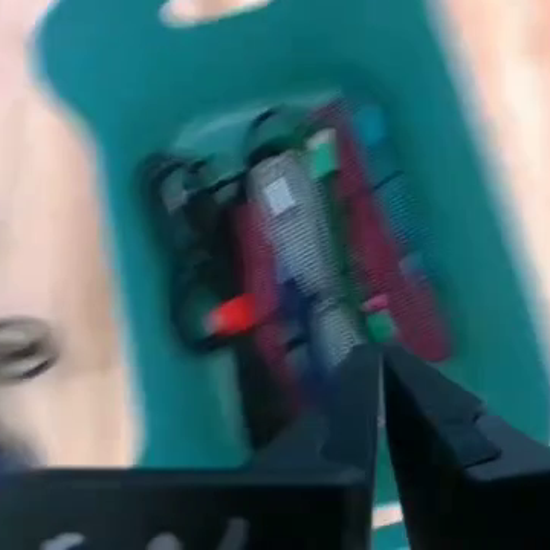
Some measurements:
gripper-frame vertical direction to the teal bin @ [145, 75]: up
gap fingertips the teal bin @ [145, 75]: 244mm
